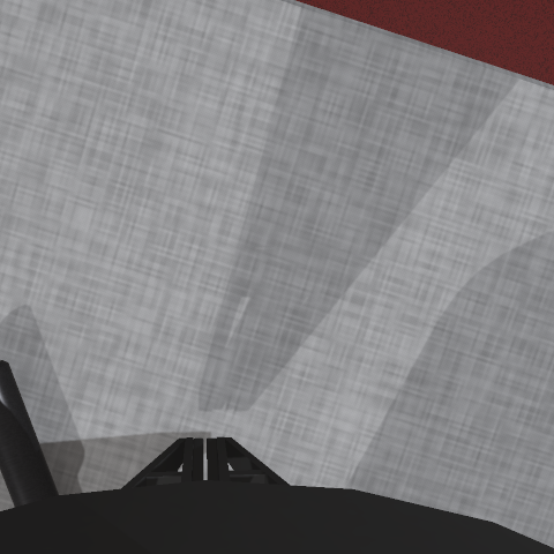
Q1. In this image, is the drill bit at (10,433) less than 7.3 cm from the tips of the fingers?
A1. yes

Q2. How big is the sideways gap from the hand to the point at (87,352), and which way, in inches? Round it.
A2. left by 1 in

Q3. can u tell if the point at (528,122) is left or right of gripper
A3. right

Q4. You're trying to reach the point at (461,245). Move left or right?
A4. right

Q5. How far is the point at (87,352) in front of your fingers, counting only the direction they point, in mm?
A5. 7 mm

